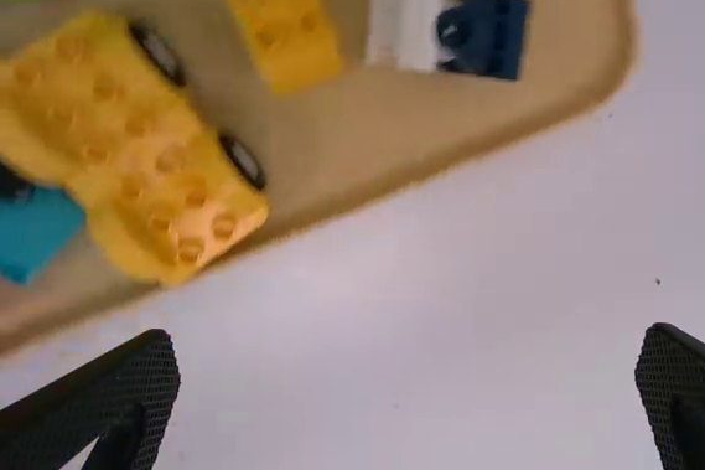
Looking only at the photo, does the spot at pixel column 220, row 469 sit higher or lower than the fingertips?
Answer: lower
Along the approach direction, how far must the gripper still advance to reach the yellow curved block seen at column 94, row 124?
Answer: 90 mm
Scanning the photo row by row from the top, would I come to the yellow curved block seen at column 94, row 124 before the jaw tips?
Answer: yes
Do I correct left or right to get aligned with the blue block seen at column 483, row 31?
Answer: right
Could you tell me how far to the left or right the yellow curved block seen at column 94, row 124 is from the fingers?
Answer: left 111 mm
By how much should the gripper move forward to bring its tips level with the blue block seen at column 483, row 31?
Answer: 120 mm
